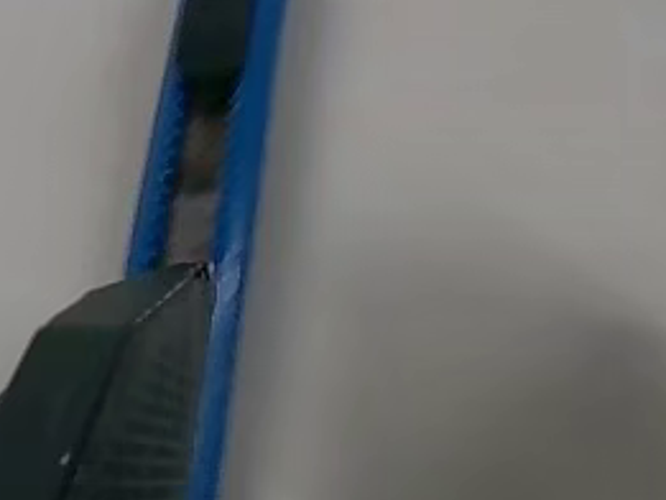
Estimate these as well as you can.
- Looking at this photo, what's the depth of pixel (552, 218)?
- 12.8 centimeters
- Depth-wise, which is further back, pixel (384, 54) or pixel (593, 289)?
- pixel (384, 54)
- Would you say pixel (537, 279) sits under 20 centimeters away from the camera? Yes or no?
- yes
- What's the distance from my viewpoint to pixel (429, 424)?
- 11.8 centimeters
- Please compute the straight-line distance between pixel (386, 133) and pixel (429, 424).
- 4.3 centimeters
